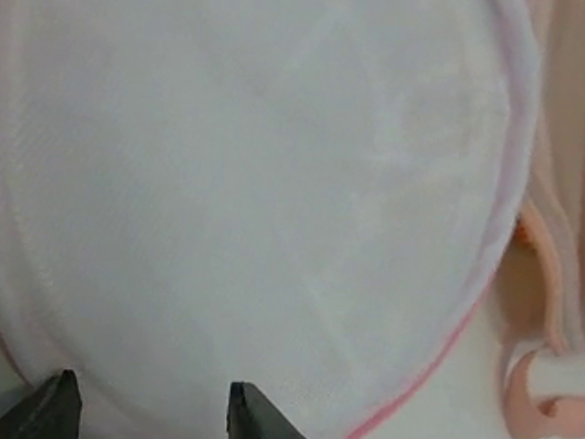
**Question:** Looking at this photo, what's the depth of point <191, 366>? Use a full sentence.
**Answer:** The estimated depth of point <191, 366> from the camera is 161 mm.

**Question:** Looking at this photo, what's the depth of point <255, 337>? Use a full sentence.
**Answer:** The estimated depth of point <255, 337> from the camera is 176 mm.

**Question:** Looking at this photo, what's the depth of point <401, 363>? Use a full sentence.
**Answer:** The estimated depth of point <401, 363> from the camera is 214 mm.

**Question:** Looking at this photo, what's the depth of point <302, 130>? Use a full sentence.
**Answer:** The estimated depth of point <302, 130> from the camera is 188 mm.

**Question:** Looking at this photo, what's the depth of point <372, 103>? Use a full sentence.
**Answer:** The estimated depth of point <372, 103> from the camera is 206 mm.

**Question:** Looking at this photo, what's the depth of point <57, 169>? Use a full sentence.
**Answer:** The estimated depth of point <57, 169> from the camera is 138 mm.

